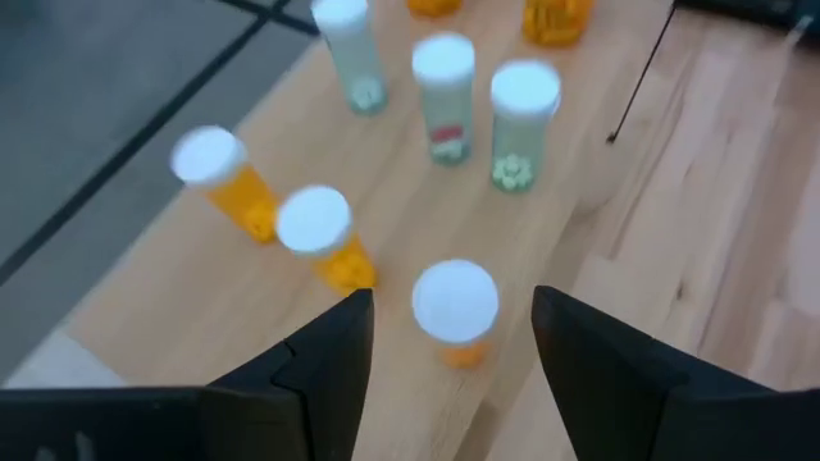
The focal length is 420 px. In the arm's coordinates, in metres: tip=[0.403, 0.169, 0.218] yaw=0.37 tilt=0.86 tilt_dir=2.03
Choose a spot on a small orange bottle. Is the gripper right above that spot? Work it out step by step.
Small orange bottle: pixel (455, 311)
Spot straight below the gripper: (454, 327)
Gap right in the picture ≈ 0.001 m
Gap up in the picture ≈ 0.005 m
Picture right, in the arm's axes = (cos(yaw), sin(yaw)) = (cos(0.37), sin(0.37)) = (0.932, 0.362)
Picture up, in the arm's axes = (-sin(yaw), cos(yaw)) = (-0.362, 0.932)
Move = gap right * picture right + gap up * picture up = 0.001 * (0.932, 0.362) + 0.005 * (-0.362, 0.932) = (-0.001, 0.005) m
Target = tip + move = (0.403, 0.169) + (-0.001, 0.005) = (0.402, 0.174) m
Length of the move = sqrt((-0.001)^2 + 0.005^2) = 0.005 m
Lined up (within 0.02 m)? 0.005 < 0.02, so yes
